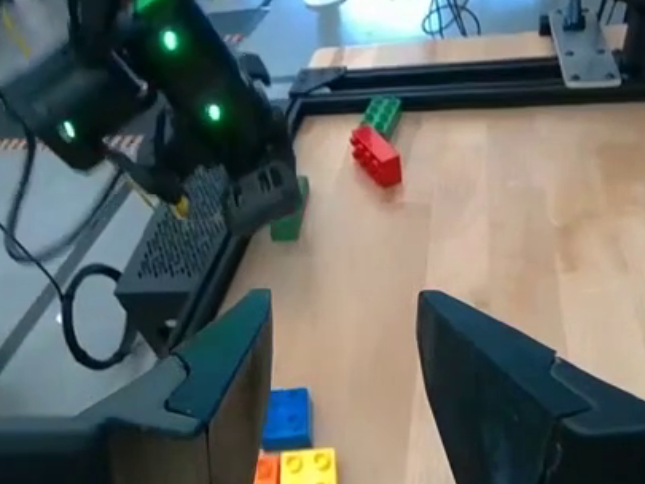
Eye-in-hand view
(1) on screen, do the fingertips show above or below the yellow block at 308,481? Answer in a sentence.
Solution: The fingertips appear above the yellow block at 308,481 in the photo.
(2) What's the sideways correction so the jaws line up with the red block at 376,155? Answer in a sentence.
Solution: Centering the tool tip on the red block at 376,155 calls for a sideways translation of 5.8 cm right.
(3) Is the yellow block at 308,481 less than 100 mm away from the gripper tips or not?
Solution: no
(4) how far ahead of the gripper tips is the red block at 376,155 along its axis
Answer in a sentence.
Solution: Looking down the gripper's axis, the fingertips are behind the red block at 376,155 by 37.2 cm.
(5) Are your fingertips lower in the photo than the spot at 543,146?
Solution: Yes.
